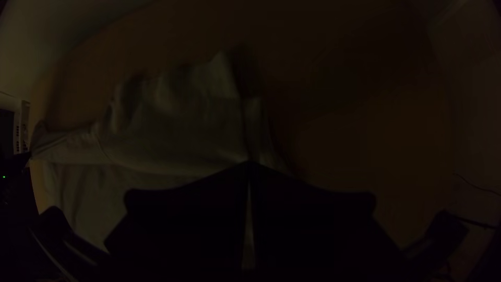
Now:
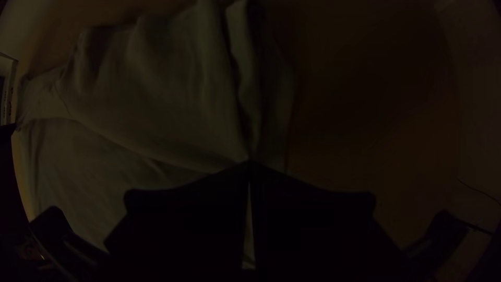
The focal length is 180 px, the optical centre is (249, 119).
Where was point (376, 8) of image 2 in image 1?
[373, 87]
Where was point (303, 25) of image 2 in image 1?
[305, 131]
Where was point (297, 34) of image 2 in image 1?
[300, 141]
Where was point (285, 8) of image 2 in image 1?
[289, 115]
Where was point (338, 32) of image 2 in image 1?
[335, 130]
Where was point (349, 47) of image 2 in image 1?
[344, 142]
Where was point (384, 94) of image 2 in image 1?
[371, 174]
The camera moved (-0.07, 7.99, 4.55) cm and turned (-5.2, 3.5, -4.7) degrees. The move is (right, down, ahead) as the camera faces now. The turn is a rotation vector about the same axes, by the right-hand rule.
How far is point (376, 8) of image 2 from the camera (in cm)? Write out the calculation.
In image 1: (373, 87)
Lens distortion: too large to triangulate
Estimated depth: about 13.1 cm
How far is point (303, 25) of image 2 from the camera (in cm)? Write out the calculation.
In image 1: (305, 131)
Lens distortion: too large to triangulate
Estimated depth: about 13.2 cm
